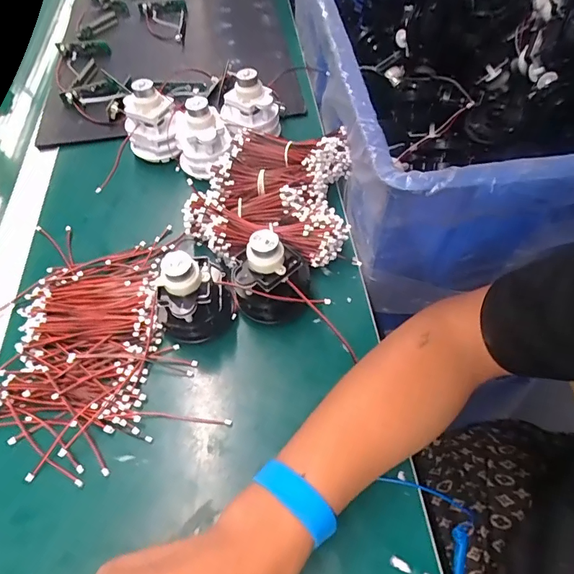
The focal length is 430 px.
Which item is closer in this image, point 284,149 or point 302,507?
point 302,507

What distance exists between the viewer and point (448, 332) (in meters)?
0.332

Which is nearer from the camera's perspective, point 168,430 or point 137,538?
point 137,538

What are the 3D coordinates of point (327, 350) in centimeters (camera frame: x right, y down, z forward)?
(3.6, 5.7, 38.7)

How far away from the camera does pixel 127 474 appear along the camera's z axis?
0.335 metres

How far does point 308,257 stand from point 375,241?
6.6 centimetres

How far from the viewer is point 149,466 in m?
0.338

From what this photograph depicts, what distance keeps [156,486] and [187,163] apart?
1.131 feet

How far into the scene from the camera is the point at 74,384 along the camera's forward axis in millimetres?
366

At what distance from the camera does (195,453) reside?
0.341 m

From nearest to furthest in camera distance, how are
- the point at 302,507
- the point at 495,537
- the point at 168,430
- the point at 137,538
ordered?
the point at 302,507
the point at 137,538
the point at 168,430
the point at 495,537

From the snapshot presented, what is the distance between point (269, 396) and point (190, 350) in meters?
0.083

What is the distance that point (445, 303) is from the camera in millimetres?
364

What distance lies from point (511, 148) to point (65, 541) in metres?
0.587

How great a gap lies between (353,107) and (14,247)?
38.8 centimetres

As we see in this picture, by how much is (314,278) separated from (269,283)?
8.7 centimetres

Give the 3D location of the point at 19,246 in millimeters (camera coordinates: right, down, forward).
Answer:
(-291, -44, 472)

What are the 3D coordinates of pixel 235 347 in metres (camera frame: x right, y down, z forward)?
(-0.047, 0.054, 0.392)

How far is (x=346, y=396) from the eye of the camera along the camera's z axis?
0.322 m

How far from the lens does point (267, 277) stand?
1.195 feet

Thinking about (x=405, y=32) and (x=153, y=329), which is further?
(x=405, y=32)

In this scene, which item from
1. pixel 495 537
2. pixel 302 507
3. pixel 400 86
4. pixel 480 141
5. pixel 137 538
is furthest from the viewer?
pixel 400 86

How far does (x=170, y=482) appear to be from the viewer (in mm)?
331
